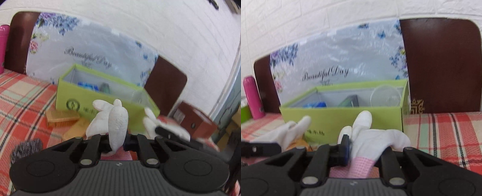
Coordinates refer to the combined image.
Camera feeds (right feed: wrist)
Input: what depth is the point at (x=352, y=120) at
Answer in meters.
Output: Its depth is about 0.25 m.
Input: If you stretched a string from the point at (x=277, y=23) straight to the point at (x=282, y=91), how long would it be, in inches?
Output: Just about 11 in.
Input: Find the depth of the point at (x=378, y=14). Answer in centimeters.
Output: 35 cm from the camera.
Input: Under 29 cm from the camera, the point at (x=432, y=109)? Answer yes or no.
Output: no
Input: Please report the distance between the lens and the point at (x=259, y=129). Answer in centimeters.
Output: I'd estimate 42 cm.
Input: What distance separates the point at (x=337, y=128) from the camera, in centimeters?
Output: Its depth is about 27 cm.
